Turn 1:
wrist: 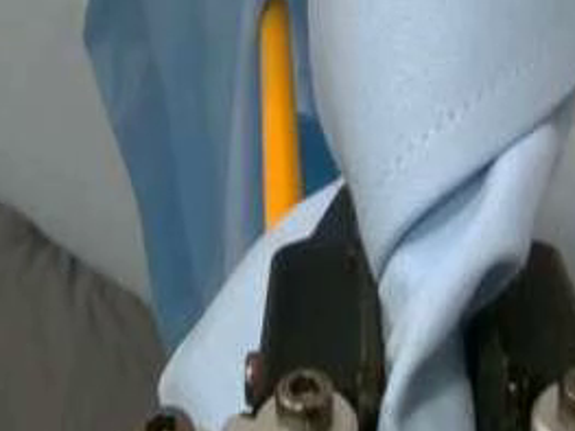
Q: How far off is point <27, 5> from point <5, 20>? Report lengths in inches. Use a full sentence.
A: Point <5, 20> and point <27, 5> sit about 2.2 inches from each other.
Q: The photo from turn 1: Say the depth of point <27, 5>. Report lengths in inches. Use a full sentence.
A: Judging by eye, point <27, 5> is 36.9 inches from the camera.
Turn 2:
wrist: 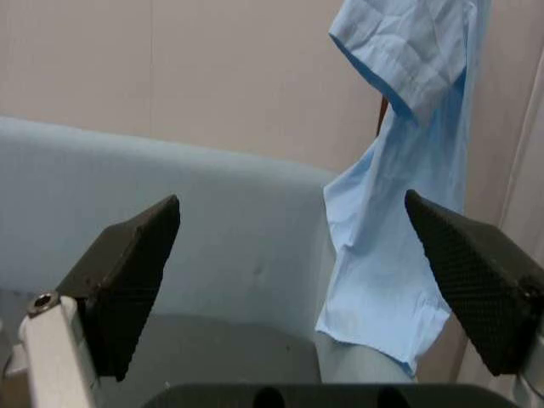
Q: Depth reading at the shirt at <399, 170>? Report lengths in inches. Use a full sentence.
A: Looking through the camera, the shirt at <399, 170> is about 20.1 inches away.
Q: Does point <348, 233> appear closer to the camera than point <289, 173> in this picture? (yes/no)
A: yes
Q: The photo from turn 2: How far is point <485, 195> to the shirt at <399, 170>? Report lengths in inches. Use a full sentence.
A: Taking depth into account, point <485, 195> and the shirt at <399, 170> are 22.5 inches apart.
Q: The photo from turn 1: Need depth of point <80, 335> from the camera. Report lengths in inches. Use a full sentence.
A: The camera sees point <80, 335> at a depth of 38.7 inches.
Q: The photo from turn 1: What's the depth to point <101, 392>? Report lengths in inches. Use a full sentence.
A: Point <101, 392> has a depth from the camera of 36.4 inches.
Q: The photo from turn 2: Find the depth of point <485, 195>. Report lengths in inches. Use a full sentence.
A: The camera is separated from point <485, 195> by 34.1 inches.
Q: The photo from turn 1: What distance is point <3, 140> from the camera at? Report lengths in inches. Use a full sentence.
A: From the lens, point <3, 140> is about 42.6 inches away.
